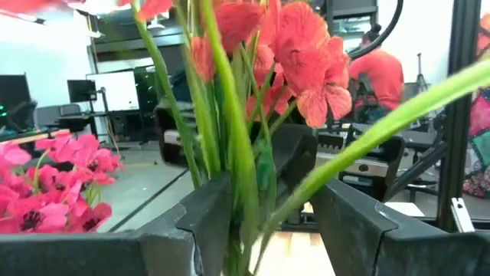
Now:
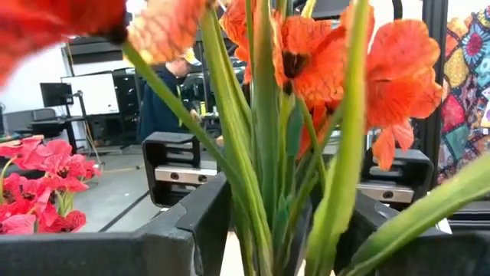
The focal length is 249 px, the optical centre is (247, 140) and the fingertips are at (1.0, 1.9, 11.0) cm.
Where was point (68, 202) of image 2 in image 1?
[94, 194]
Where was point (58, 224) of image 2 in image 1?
[87, 214]
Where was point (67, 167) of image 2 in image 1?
[96, 161]
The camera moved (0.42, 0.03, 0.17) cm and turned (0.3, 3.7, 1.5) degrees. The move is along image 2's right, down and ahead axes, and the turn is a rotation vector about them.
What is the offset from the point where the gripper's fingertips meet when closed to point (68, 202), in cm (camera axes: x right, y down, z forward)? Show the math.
Same point in image 1: (94, 194)
Lens distortion: small
Corrected for the turn = (94, 194) rotated by (-0.3, -3.7, -1.5) degrees = (72, 202)
Disparity in x = 72 - 68 = 4 px, too small to triangulate
Depth by eye ≈ 18.2 cm
Right of the camera ≈ -13.3 cm
Down from the camera ≈ 4.6 cm
Offset = (right, down, depth) - fingertips = (-13.3, 4.6, 18.2) - (1.0, 1.9, 11.0) = (-14.3, 2.7, 7.2) cm
Between the fingers? no
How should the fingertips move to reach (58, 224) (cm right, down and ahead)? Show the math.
Same point in image 1: (87, 214)
Lens distortion: small
Corrected for the turn = (87, 214) rotated by (-0.3, -3.7, -1.5) degrees = (65, 223)
Disparity in x = 65 - 58 = 7 px, too small to triangulate
Depth by eye ≈ 17.4 cm
Right of the camera ≈ -13.4 cm
Down from the camera ≈ 5.9 cm
Offset = (right, down, depth) - fingertips = (-13.4, 5.9, 17.4) - (1.0, 1.9, 11.0) = (-14.4, 4.0, 6.4) cm
Between the fingers? no
